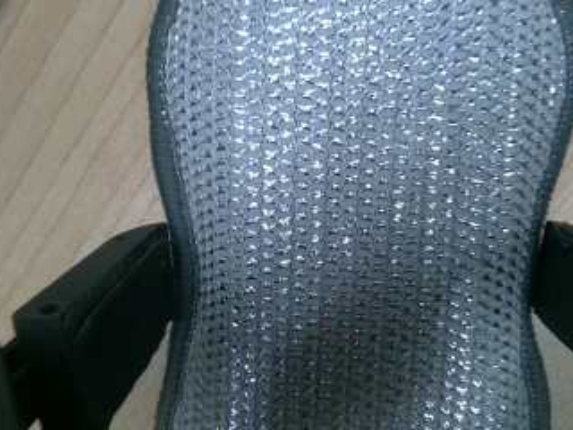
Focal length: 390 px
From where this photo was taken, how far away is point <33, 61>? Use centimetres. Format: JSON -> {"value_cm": 10.8}
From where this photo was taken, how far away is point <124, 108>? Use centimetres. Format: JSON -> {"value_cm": 10.7}
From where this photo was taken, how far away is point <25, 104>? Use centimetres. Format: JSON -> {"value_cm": 10.9}
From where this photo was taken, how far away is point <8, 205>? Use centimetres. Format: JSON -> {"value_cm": 11.3}
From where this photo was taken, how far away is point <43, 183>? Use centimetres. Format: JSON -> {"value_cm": 11.1}
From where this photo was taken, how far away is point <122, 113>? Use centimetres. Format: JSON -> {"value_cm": 10.7}
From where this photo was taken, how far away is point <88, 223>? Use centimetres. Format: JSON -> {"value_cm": 11.2}
